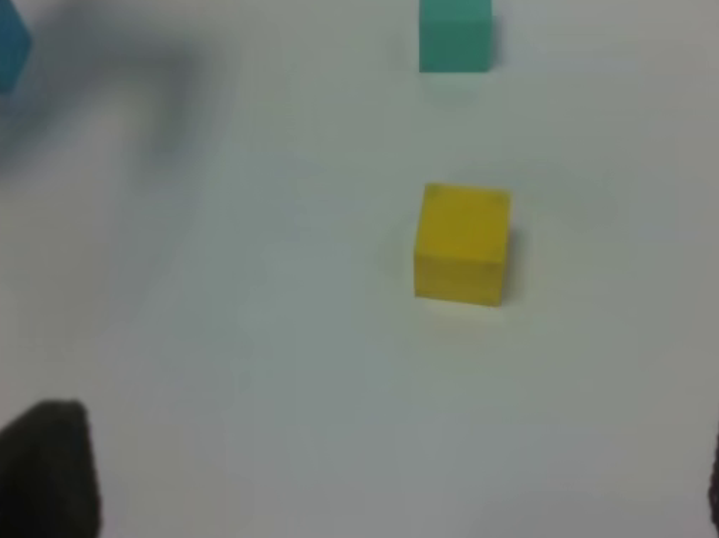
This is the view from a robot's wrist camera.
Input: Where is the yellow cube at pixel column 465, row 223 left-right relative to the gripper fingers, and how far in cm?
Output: 4.2 centimetres to the right
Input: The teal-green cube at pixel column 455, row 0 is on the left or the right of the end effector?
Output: right
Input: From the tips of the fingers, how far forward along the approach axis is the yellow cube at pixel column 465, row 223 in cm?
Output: around 24.9 centimetres
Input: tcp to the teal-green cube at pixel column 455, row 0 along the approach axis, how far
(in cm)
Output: around 37.8 centimetres
